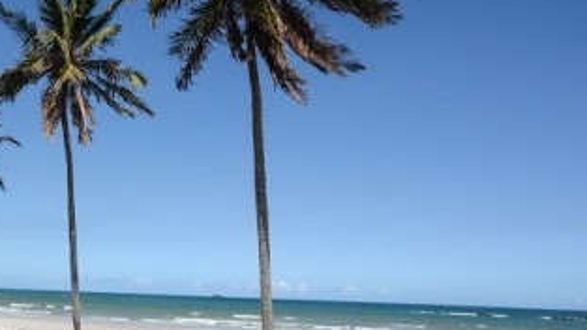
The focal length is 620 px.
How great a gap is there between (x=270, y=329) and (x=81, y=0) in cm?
1218

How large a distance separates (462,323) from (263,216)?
68414 millimetres

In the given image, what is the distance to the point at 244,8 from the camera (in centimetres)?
1378

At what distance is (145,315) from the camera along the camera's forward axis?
67.7 m

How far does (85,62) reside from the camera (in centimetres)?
1933

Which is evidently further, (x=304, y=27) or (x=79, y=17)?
(x=79, y=17)

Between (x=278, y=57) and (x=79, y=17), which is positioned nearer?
(x=278, y=57)

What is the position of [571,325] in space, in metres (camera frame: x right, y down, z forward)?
(34.08, 19.93, 86.19)

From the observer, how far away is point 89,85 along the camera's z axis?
19.4 meters

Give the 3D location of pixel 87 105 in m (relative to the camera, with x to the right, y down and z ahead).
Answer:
(-6.58, -1.89, 19.12)

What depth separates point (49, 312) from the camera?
67.6 m

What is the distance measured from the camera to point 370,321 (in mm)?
73841

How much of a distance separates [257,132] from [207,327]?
40476mm

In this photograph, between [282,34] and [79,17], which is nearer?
[282,34]

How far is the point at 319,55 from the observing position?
14673 millimetres

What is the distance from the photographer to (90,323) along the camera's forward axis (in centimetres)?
4858

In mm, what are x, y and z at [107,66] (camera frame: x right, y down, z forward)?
(-5968, -3176, 19309)

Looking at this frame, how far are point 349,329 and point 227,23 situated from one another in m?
47.7

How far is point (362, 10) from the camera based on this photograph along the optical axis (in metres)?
14.2

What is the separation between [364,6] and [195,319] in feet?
179

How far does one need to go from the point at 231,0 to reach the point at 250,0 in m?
0.72
